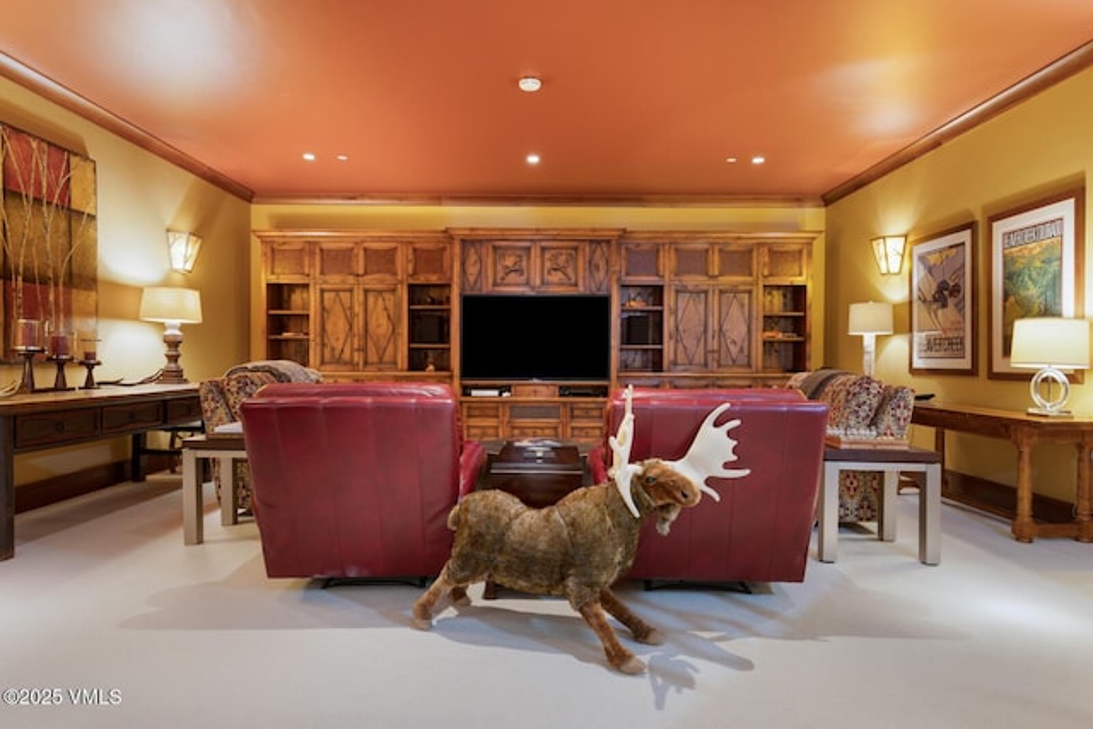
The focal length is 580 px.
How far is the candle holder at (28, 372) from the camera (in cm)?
330.1
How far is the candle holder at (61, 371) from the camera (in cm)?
358.6
